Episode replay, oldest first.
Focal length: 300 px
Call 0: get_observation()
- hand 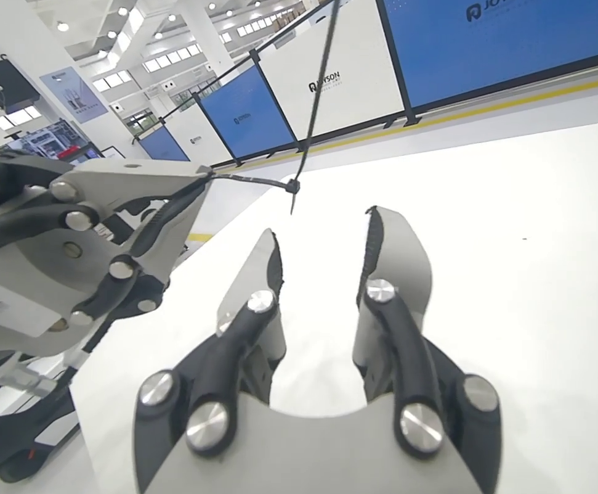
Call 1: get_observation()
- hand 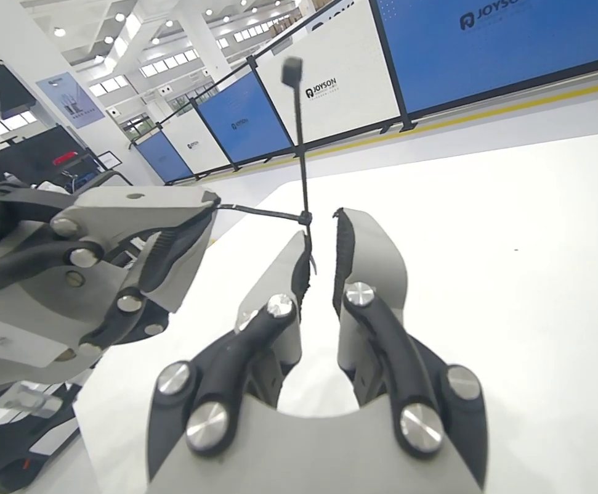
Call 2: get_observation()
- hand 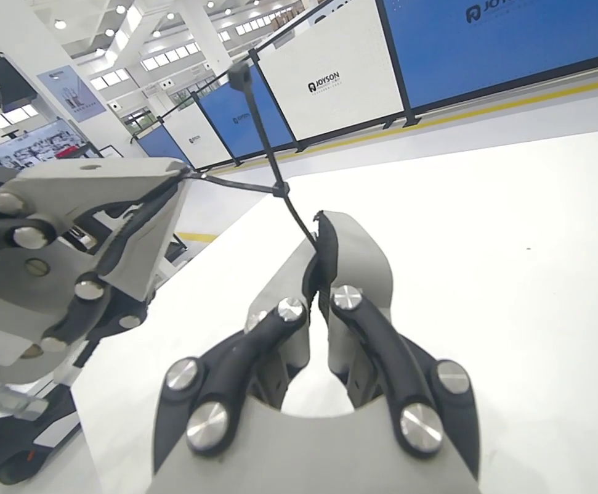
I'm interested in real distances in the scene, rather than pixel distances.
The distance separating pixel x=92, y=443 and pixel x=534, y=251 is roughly 0.50 m.
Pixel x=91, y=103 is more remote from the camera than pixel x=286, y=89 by 1.69 m.
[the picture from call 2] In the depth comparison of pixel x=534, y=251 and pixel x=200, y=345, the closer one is pixel x=534, y=251.
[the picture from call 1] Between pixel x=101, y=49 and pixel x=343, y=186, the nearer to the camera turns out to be pixel x=343, y=186.
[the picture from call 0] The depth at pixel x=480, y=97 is 1.76 m.
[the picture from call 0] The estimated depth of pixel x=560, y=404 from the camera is 0.15 m.
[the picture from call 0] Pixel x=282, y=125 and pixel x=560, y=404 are 3.05 m apart.
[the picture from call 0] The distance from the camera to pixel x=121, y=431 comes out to 0.31 m.
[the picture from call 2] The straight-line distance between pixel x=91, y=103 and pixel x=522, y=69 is 5.23 m.
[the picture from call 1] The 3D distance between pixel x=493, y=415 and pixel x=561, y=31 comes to 2.17 m.
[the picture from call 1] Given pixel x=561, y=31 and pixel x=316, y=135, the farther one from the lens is pixel x=316, y=135.
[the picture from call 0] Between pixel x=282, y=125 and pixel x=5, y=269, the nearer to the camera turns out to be pixel x=5, y=269.
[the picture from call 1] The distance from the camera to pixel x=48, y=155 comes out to 3.25 m.
